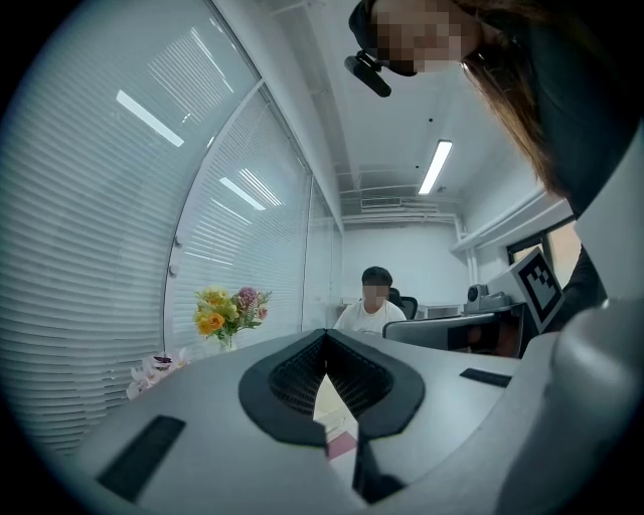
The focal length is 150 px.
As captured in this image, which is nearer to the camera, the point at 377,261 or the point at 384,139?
the point at 384,139

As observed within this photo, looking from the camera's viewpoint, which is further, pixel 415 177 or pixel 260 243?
pixel 415 177

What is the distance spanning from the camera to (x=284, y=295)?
107.1 cm

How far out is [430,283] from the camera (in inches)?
124.76

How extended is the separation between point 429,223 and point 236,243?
4215 mm

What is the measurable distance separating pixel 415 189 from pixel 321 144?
96.20 inches

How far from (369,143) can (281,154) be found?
6.140 ft

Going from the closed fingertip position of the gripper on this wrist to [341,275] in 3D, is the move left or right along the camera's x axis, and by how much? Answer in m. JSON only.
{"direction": "right", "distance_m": 0.415}

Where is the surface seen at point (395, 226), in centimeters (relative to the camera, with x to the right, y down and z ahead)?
(181.0, -76.3, 354.1)

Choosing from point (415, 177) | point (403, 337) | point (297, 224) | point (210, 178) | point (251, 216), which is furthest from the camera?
point (415, 177)

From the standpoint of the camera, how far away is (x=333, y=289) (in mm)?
2660

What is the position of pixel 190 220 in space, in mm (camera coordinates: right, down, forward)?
(-463, -128, 424)

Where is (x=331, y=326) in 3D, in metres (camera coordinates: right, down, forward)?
(0.141, 1.196, 2.485)

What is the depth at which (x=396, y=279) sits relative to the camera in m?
3.338

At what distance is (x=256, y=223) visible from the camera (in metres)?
0.787

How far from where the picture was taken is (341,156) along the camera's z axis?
8.021 ft

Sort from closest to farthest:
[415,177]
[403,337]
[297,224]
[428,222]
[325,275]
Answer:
[403,337] < [297,224] < [325,275] < [415,177] < [428,222]

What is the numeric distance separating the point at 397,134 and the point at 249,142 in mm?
2359

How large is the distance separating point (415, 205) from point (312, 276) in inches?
121.55

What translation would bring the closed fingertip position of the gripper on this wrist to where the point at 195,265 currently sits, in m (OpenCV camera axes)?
(-0.464, -0.026, 0.339)

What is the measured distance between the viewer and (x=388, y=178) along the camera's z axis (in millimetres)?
2853

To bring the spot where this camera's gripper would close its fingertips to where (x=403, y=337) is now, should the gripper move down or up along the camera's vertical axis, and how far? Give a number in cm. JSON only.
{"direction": "down", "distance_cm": 2.3}

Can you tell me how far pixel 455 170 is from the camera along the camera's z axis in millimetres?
2184

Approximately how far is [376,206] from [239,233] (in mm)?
3147

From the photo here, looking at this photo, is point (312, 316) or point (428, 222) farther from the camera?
point (428, 222)

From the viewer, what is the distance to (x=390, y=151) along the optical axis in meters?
2.194

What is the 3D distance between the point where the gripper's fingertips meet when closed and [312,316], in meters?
1.616
